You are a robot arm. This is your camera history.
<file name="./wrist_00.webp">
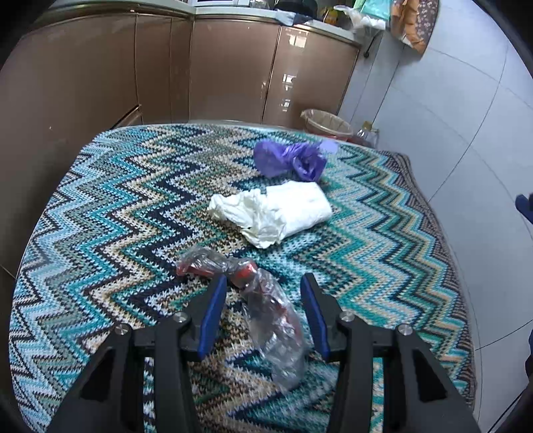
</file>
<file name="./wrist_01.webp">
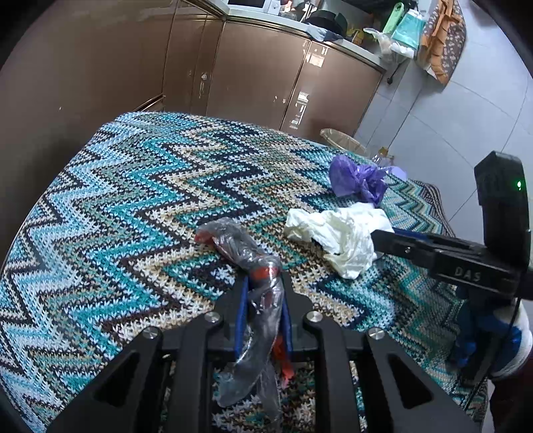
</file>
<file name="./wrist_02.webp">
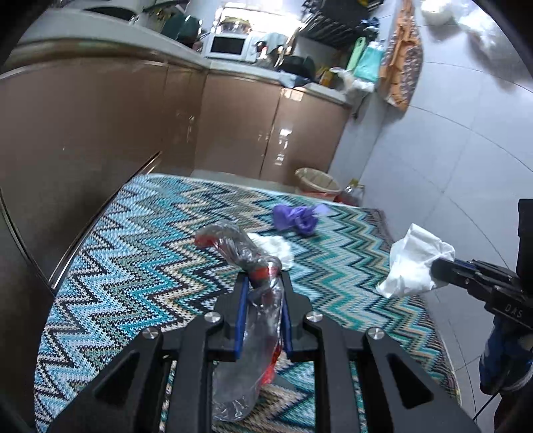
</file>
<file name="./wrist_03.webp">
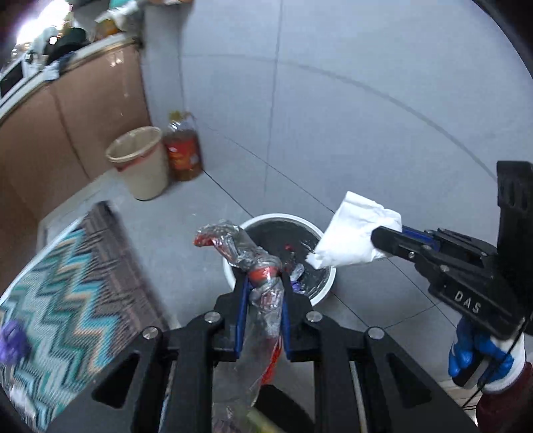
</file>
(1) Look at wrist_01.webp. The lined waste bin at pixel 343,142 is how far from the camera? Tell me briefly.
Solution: Roughly 40.3 in.
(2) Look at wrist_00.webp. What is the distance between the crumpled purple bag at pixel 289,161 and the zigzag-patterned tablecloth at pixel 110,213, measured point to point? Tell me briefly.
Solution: Somewhere around 8.1 in.
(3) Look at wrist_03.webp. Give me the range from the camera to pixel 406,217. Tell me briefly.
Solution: About 12.9 in.
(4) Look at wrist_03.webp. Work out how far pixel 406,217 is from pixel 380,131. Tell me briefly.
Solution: approx 6.8 in
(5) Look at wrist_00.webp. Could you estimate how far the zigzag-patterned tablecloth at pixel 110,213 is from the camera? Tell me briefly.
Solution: 6.7 in.
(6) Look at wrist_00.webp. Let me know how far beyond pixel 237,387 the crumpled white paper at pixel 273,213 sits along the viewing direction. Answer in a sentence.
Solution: Depth difference is 2.4 in.
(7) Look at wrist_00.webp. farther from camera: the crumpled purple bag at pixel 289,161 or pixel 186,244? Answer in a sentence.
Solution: It would be the crumpled purple bag at pixel 289,161.
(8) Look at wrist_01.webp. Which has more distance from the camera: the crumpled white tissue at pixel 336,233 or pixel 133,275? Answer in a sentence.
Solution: The crumpled white tissue at pixel 336,233 is further.
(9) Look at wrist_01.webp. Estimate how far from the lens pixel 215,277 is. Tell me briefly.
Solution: Somewhere near 4.7 in.
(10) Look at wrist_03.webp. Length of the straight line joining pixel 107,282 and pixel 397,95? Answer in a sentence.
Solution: They're about 18.3 in apart.
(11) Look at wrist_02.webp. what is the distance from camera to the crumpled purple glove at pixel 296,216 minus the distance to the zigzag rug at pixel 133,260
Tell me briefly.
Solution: 4.5 in farther.
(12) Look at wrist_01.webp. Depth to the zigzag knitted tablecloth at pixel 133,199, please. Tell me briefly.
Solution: Looks like 5.5 in.
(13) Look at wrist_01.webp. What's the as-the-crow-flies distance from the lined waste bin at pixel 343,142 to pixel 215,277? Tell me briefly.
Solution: Straight line: 44.6 in.
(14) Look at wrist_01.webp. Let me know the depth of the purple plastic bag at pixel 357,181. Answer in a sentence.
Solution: The depth is 7.2 in.
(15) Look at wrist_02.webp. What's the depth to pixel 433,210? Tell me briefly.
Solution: Roughly 24.5 in from the viewpoint.
